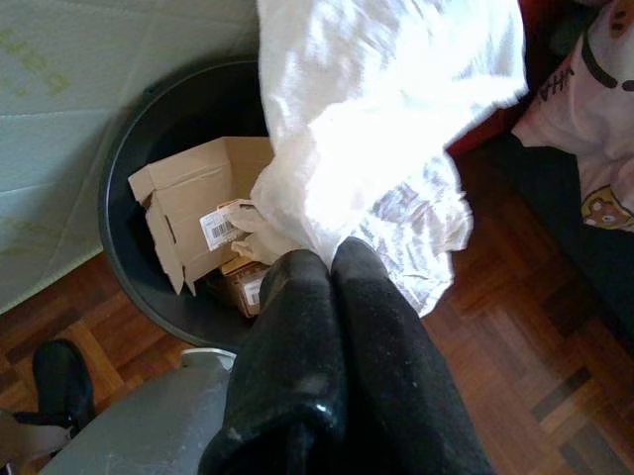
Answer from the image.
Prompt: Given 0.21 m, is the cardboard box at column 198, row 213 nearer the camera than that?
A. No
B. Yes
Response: A

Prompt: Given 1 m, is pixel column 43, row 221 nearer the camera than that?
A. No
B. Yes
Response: B

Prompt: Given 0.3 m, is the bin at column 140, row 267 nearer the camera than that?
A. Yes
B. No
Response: B

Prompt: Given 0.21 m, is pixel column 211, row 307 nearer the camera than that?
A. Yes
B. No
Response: B

